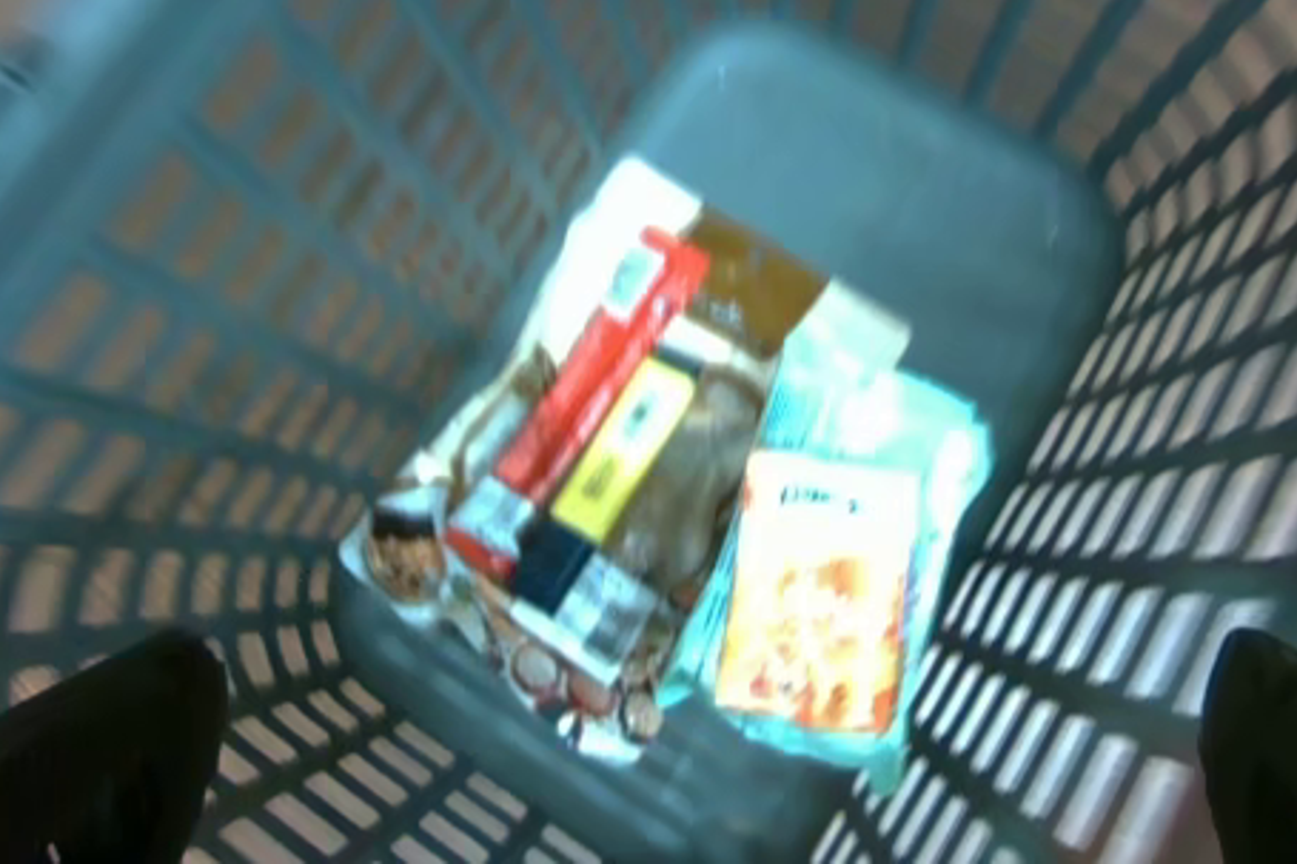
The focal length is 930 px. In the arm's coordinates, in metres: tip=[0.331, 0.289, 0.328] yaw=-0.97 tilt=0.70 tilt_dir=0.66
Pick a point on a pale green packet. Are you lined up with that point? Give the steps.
Pale green packet: pixel (885, 420)
Going straight down, the gripper lands at: (724, 620)
Error right in the picture ≈ 0.051 m
Error up in the picture ≈ 0.062 m
Picture right, in the arm's axes = (cos(yaw), sin(yaw)) = (cos(-0.97), sin(-0.97)) = (0.565, -0.825)
Picture up, in the arm's axes = (-sin(yaw), cos(yaw)) = (0.825, 0.565)
Move = error right × picture right + error up × picture up = 0.051 × (0.565, -0.825) + 0.062 × (0.825, 0.565) = (0.080, -0.007) m
New position = tip + move = (0.331, 0.289) + (0.080, -0.007) = (0.411, 0.282) m
Length of the move = √(0.080² + (-0.007)²) = 0.080 m
Lined up (within 0.02 m)? 0.080 ≥ 0.02, so no
